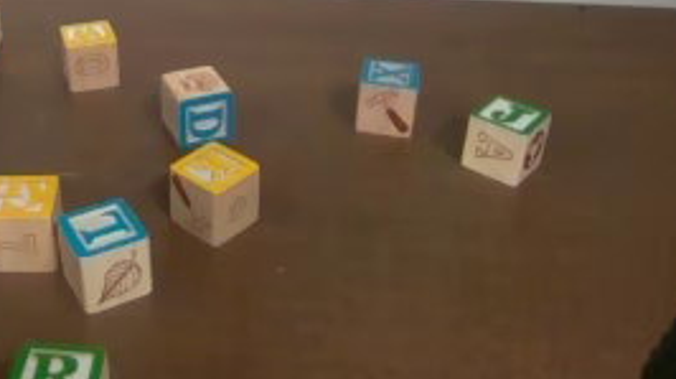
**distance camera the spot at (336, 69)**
20.5 in or so.

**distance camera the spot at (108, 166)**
16.4 in or so.

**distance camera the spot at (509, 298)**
14.6 in or so.

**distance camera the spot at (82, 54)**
18.2 in or so.

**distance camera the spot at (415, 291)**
14.5 in or so.

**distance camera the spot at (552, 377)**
13.3 in or so.

